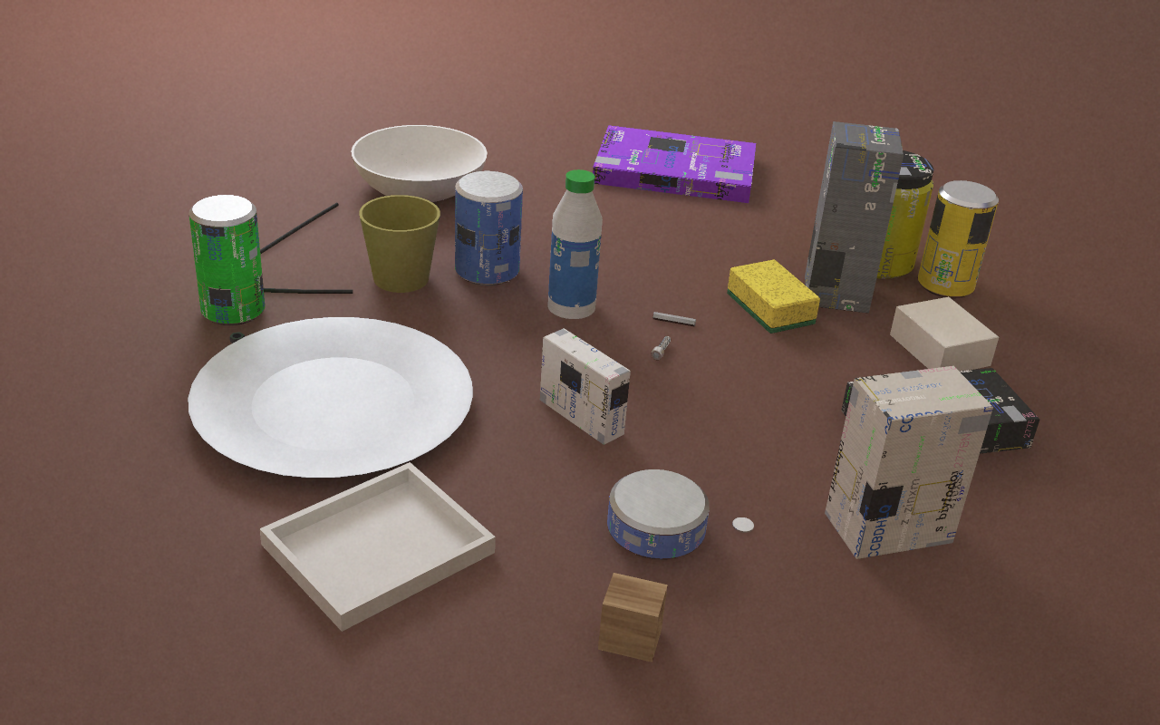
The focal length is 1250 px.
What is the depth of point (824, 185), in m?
1.377
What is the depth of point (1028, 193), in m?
1.707
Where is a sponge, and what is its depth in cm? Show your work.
Pixel: (773, 296)
Edge pixels: (740, 266), (806, 325)
Apparent size = √((806 - 740)² + (325 - 266)²) = 89 px
Actual size ≈ 10.2 cm
Distance from the camera = focal length × actual size / apparent size = 1250 × 10.2 / 89 = 143.3 cm
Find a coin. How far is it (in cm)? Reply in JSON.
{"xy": [743, 525], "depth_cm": 108.9}
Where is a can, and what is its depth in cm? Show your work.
Pixel: (957, 238)
Edge pixels: (929, 232), (985, 246)
Apparent size = √((985 - 929)² + (246 - 232)²) = 58 px
Actual size ≈ 6.4 cm
Distance from the camera = focal length × actual size / apparent size = 1250 × 6.4 / 58 = 137.9 cm
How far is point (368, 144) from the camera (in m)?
1.608
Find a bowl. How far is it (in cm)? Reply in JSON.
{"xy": [418, 159], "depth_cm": 164.3}
